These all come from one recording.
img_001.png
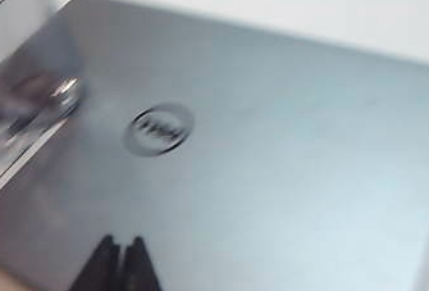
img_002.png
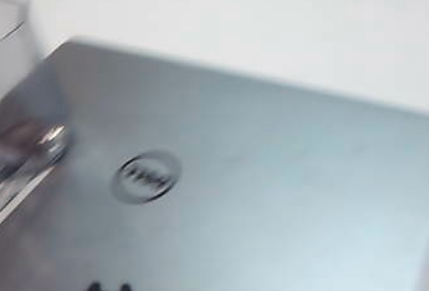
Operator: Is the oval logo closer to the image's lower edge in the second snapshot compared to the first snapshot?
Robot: yes
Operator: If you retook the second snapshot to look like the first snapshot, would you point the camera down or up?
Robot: down
